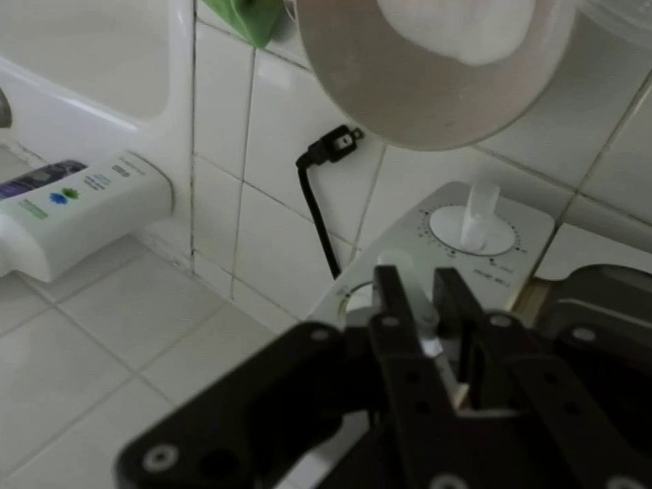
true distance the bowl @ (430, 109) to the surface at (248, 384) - 186 mm
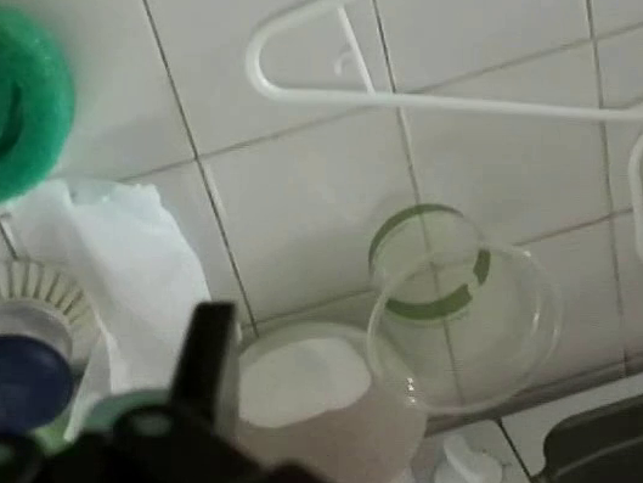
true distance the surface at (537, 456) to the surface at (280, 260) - 191 mm
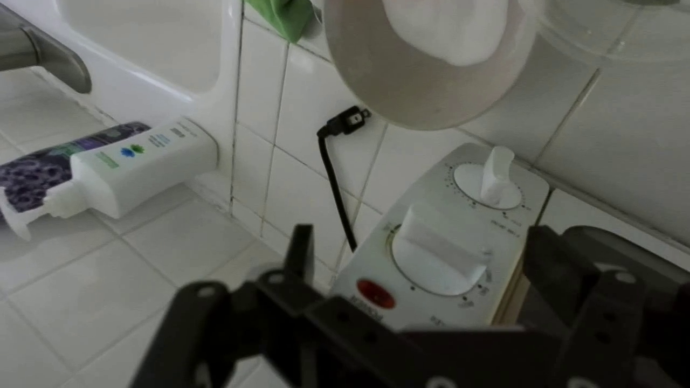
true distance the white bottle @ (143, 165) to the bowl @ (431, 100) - 305 mm
